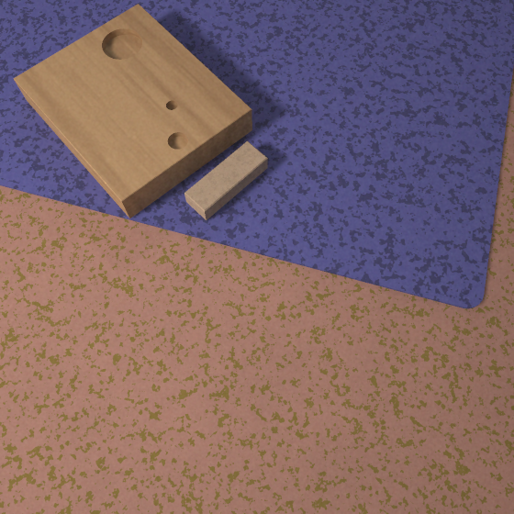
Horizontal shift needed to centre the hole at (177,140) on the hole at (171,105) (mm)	35
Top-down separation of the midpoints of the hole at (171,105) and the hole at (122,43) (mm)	80
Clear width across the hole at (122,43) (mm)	35
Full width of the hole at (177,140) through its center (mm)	16
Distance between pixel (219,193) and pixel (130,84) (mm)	122
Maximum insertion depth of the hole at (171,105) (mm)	6
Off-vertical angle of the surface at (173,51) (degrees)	90
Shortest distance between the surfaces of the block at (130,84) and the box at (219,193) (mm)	14
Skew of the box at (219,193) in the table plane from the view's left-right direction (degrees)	45
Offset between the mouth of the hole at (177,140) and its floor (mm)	5
